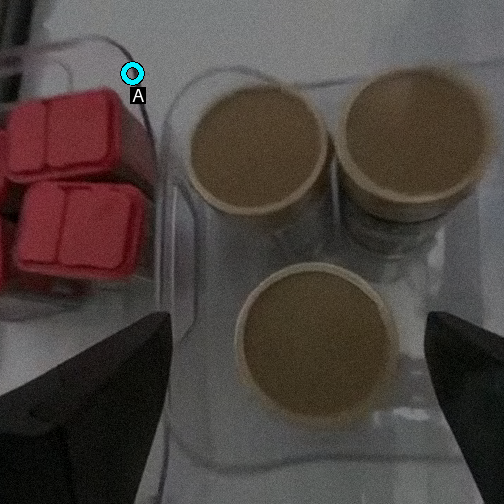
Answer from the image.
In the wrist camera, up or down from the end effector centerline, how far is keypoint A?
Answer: up by 68 millimeters
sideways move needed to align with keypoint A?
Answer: left by 107 millimeters
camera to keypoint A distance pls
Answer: approx. 333 millimeters
